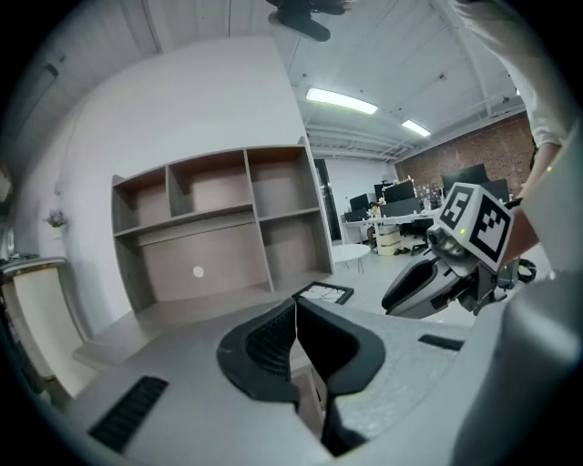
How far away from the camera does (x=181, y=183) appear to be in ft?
2.728
